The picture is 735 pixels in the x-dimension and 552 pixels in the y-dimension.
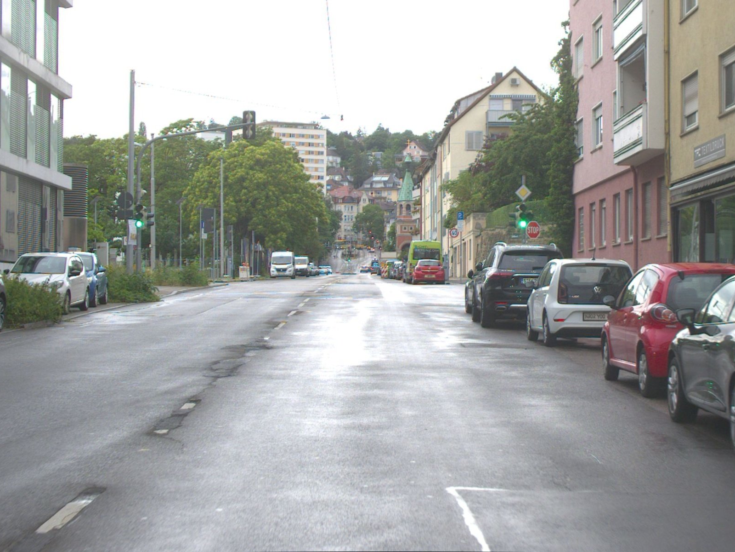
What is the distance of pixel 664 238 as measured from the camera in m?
41.7

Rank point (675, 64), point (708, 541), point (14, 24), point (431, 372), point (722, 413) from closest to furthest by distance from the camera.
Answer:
point (708, 541) → point (722, 413) → point (431, 372) → point (675, 64) → point (14, 24)

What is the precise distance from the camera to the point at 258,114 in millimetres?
54728

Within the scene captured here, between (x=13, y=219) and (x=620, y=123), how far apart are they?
19.8 meters

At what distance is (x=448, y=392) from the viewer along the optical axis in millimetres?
17242

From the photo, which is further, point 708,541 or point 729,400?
point 729,400

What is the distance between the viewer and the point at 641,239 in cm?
4568

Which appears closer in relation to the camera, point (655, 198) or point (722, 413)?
point (722, 413)

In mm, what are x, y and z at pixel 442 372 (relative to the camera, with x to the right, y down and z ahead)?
(963, 1238, 20374)

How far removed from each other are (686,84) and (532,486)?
29.2m

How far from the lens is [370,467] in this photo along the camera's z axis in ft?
37.5

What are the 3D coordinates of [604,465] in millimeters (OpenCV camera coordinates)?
(1757, 1395, 11661)

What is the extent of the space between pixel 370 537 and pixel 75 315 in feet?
88.8

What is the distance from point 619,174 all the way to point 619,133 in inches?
49.1

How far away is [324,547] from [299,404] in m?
7.76

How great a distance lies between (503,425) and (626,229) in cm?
3413

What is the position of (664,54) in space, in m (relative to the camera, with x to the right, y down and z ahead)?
(7.32, -5.42, 38.67)

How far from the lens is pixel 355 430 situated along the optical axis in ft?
44.9

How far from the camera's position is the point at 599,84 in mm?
53280

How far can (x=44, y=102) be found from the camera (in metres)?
55.8

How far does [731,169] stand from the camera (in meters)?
33.3

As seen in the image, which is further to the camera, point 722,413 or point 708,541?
point 722,413

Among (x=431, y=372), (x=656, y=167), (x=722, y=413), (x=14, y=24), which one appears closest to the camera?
(x=722, y=413)
